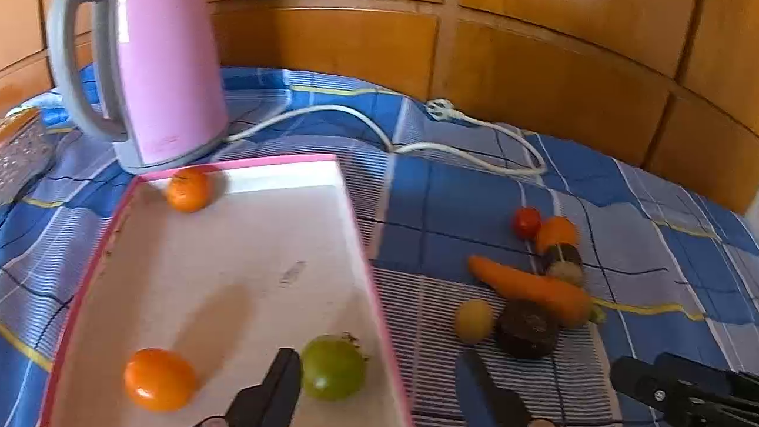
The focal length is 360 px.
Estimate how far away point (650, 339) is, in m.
0.22
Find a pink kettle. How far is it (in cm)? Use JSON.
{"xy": [157, 57], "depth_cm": 24.7}
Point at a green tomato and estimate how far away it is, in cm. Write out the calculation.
Position in the image: (333, 367)
Opposite edges: (332, 335), (338, 401)
Size in the image = sqrt((338 - 332)^2 + (401 - 335)^2) = 66 px
Physical size: about 3.2 cm
Depth = focal length * physical size / size in the image = 360 * 3.2 / 66 = 17.5 cm
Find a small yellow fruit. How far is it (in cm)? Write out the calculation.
Position in the image: (474, 320)
Opposite edges: (453, 319), (494, 324)
Size in the image = sqrt((494 - 453)^2 + (324 - 319)^2) = 41 px
Physical size: about 2.5 cm
Depth = focal length * physical size / size in the image = 360 * 2.5 / 41 = 22.0 cm
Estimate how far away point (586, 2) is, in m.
0.33
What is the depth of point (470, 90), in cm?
45.4
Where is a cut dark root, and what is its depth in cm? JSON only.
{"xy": [564, 263], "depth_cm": 23.7}
